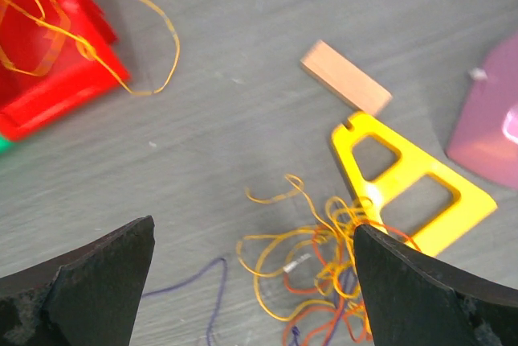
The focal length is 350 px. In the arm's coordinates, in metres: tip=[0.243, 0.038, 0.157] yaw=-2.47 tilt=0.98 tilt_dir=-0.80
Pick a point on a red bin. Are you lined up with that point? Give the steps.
Red bin: at (19, 100)
Going straight down, the gripper lands at: (280, 226)
Offset right in the picture ≈ -0.210 m
Offset up in the picture ≈ 0.102 m
Picture right, in the arm's axes = (cos(yaw), sin(yaw)) = (cos(-2.47), sin(-2.47)) = (-0.783, -0.622)
Picture up, in the arm's axes = (-sin(yaw), cos(yaw)) = (0.622, -0.783)
Move = offset right * picture right + offset up * picture up = -0.210 * (-0.783, -0.622) + 0.102 * (0.622, -0.783) = (0.228, 0.051) m
New position = tip + move = (0.243, 0.038) + (0.228, 0.051) = (0.471, 0.089) m
Length of the move = sqrt(0.228^2 + 0.051^2) = 0.234 m
Lined up (within 0.02 m)? 0.234 >= 0.02, so no
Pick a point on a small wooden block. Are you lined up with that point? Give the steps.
Small wooden block: at (326, 65)
Going straight down, the gripper lands at: (280, 226)
Offset right in the picture ≈ 0.040 m
Offset up in the picture ≈ 0.133 m
Picture right, in the arm's axes = (cos(yaw), sin(yaw)) = (cos(-2.47), sin(-2.47)) = (-0.783, -0.622)
Picture up, in the arm's axes = (-sin(yaw), cos(yaw)) = (0.622, -0.783)
Move = offset right * picture right + offset up * picture up = 0.040 * (-0.783, -0.622) + 0.133 * (0.622, -0.783) = (0.051, -0.129) m
New position = tip + move = (0.243, 0.038) + (0.051, -0.129) = (0.294, -0.091) m
Length of the move = sqrt(0.051^2 + (-0.129)^2) = 0.139 m
Lined up (within 0.02 m)? 0.139 >= 0.02, so no
